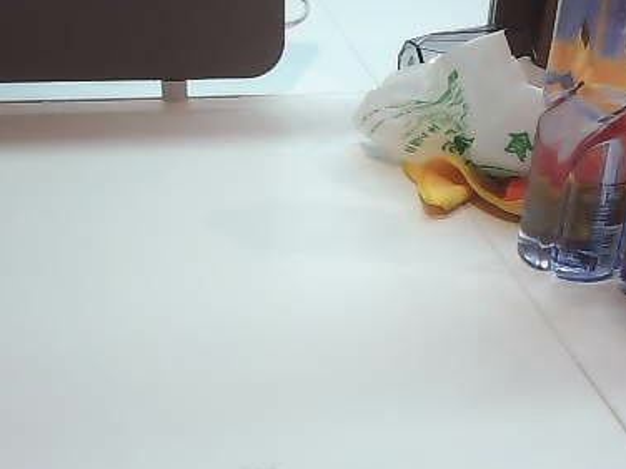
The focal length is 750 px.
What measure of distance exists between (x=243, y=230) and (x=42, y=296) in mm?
132

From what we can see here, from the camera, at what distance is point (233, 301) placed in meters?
0.425

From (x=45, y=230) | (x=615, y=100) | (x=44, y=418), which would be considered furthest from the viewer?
(x=45, y=230)

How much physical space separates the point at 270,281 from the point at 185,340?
71 mm

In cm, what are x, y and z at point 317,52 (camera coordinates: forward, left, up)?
(87.1, -0.5, 21.2)

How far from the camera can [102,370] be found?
14.62 inches

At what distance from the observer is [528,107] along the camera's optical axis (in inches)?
18.96

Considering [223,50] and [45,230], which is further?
[223,50]

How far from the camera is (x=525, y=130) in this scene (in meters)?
0.484

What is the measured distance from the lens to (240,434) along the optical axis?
33.5 centimetres

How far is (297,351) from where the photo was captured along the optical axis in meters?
0.387

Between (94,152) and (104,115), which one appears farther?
(104,115)

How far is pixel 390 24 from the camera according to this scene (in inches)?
39.62

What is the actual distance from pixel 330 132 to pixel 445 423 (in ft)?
1.189

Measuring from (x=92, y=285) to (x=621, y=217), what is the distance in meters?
0.308

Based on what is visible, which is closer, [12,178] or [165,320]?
[165,320]

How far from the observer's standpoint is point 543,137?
0.434m

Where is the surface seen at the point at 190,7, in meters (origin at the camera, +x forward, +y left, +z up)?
(0.648, 0.105, 0.196)

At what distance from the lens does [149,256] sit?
1.529 ft

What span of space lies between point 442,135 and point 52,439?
0.329 metres

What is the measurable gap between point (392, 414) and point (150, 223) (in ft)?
0.748

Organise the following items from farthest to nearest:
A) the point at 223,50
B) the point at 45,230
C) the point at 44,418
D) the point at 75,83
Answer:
the point at 75,83 → the point at 223,50 → the point at 45,230 → the point at 44,418

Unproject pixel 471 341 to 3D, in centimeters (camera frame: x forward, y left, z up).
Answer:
(40.0, -8.4, -5.7)
